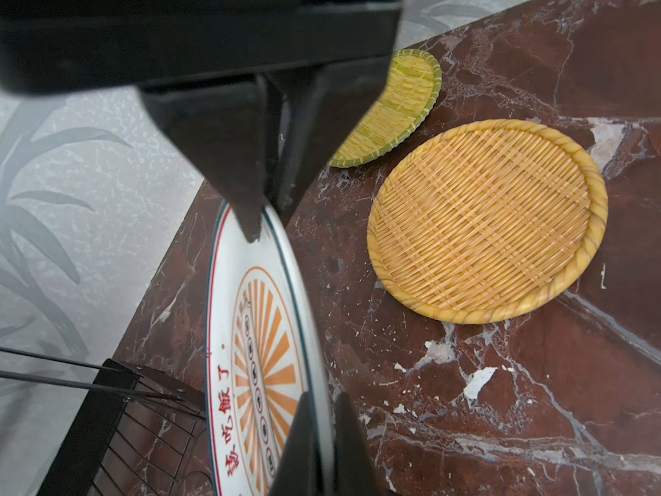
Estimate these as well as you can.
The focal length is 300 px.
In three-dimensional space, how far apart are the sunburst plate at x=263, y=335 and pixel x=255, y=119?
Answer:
Straight line: 11.6 cm.
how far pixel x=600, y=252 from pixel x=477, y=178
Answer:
I get 10.5 cm.
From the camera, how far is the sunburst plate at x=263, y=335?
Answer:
It's about 15.4 cm away.
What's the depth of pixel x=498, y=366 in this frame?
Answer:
Its depth is about 21.3 cm.
